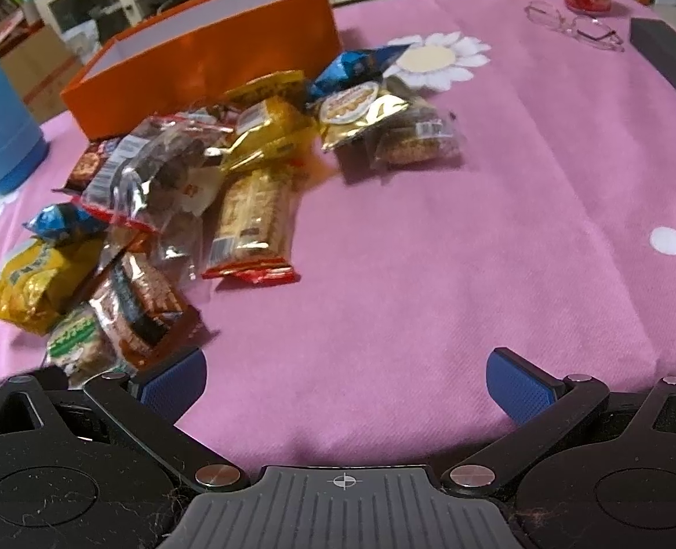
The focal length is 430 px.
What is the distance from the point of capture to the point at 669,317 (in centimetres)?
18.0

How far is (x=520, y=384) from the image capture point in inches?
4.10

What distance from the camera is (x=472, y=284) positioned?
0.747ft

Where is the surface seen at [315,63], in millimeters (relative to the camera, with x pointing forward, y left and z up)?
(363, 22, 192)

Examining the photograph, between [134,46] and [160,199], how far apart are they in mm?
347

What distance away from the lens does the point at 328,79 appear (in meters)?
0.33

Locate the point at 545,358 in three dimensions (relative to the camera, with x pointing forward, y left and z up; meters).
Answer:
(0.192, -0.100, -0.042)

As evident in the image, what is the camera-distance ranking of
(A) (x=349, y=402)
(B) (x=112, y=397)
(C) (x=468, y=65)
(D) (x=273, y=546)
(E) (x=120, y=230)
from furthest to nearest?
1. (C) (x=468, y=65)
2. (E) (x=120, y=230)
3. (A) (x=349, y=402)
4. (B) (x=112, y=397)
5. (D) (x=273, y=546)

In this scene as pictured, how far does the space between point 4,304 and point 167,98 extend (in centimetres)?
24.1

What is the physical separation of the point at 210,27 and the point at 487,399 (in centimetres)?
35.3

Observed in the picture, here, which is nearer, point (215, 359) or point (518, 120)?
point (215, 359)

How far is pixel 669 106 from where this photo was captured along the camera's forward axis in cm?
27.2

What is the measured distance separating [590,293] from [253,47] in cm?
33.0

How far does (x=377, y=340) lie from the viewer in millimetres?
222

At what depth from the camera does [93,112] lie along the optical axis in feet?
1.20

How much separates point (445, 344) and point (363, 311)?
0.05 meters

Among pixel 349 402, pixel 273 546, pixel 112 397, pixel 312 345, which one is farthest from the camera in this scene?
pixel 312 345

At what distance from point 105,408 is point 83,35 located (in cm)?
201.1

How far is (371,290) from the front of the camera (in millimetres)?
242

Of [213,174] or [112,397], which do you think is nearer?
[112,397]

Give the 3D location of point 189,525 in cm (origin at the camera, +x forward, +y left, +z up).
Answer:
(4.9, 2.0, -3.4)

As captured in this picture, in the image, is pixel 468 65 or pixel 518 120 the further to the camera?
pixel 468 65

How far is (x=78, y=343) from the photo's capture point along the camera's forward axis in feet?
0.81
